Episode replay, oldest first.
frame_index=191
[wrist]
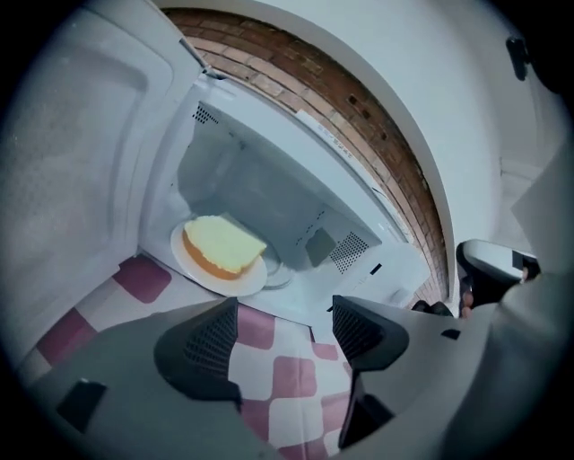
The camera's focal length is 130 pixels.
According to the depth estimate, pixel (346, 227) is 26.0 centimetres from the camera.
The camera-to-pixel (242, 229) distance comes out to 24.6 centimetres.
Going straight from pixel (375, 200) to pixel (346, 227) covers 12.4 centimetres.
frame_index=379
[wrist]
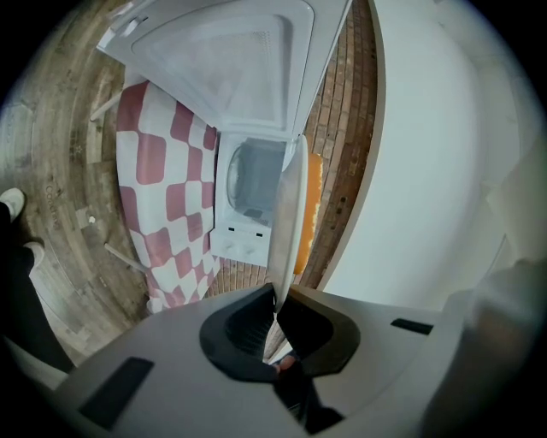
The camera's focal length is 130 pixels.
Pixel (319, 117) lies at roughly 59.3 centimetres from the camera.
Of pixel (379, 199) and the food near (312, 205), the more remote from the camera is pixel (379, 199).
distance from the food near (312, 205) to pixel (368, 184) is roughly 69.5 centimetres
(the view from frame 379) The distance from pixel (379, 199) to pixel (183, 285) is 93.7 centimetres.
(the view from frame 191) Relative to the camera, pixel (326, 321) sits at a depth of 21.8 centimetres.
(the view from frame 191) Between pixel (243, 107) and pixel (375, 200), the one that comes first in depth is pixel (243, 107).
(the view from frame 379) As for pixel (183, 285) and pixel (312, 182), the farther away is pixel (183, 285).
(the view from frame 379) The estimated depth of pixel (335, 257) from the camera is 79.1 centimetres.
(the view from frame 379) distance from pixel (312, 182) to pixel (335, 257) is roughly 84.6 centimetres
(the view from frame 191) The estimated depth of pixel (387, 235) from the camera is 16.2 centimetres.
